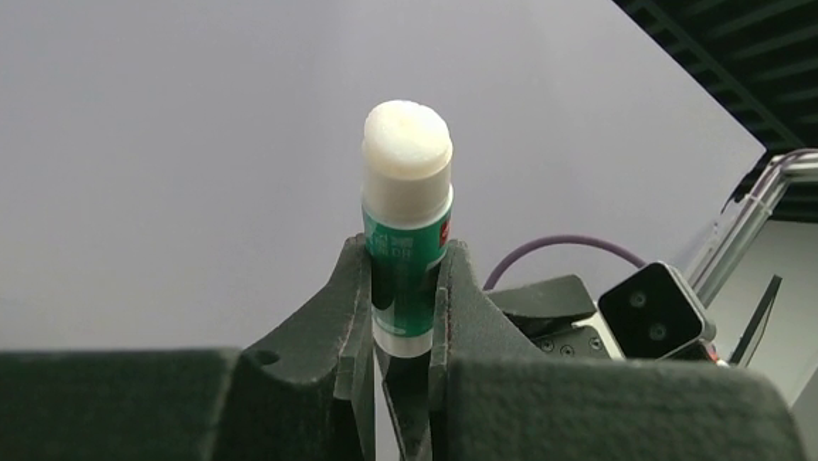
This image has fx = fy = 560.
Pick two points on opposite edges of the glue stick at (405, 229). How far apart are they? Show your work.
Actual size ≈ 1.8 cm
Endpoints: (365, 229), (448, 229)
Apparent size = 448 − 365 = 83 px
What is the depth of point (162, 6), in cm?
73.7
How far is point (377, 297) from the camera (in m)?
0.102
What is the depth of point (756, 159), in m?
0.885
